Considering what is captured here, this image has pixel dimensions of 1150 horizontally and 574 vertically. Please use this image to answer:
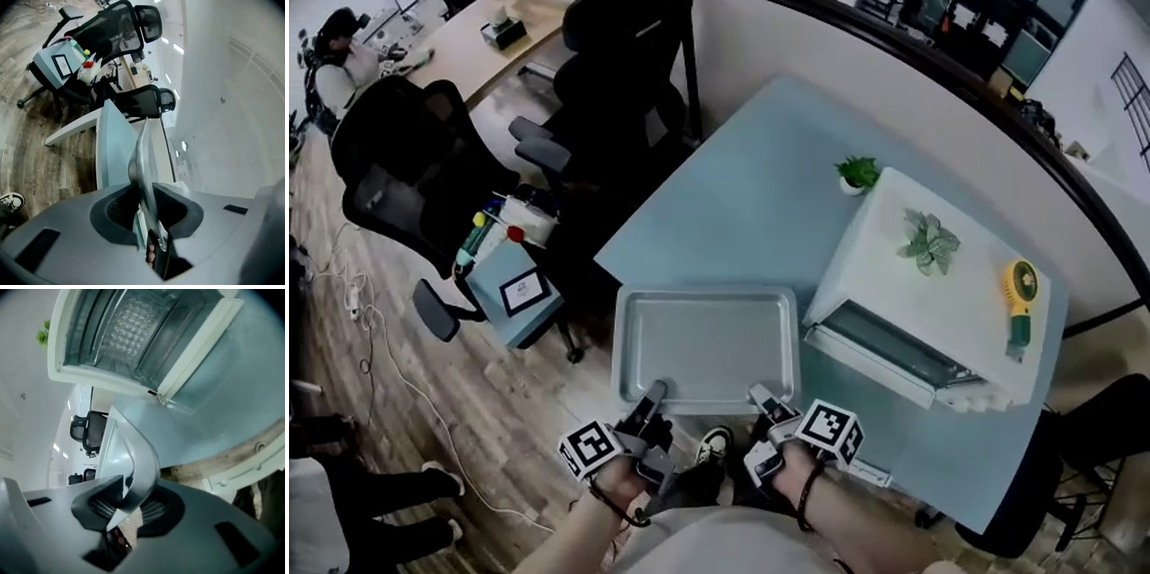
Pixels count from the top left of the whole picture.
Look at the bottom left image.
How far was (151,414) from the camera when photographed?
25.9cm

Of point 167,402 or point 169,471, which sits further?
point 169,471

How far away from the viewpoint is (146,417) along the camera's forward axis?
0.280m

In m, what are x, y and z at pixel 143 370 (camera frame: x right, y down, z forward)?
(0.009, -0.250, 0.301)

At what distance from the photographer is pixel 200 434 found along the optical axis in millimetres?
134

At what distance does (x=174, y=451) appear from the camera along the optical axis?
0.174 metres

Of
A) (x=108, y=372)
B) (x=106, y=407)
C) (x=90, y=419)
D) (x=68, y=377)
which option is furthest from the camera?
(x=106, y=407)

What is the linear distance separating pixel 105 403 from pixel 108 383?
93.9 cm

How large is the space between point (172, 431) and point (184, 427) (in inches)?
1.21

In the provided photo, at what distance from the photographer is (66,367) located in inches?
3.64

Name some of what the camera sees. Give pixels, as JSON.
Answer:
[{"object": "wire rack", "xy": [127, 319]}]

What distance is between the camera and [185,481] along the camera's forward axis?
0.835m

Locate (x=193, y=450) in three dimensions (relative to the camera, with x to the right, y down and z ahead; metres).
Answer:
(0.092, 0.034, 0.141)

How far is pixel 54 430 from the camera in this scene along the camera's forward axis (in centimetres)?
178.9

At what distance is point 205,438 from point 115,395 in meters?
0.884

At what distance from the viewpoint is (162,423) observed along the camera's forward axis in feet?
0.703

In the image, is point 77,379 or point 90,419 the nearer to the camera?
point 77,379

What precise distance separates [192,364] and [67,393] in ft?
13.002
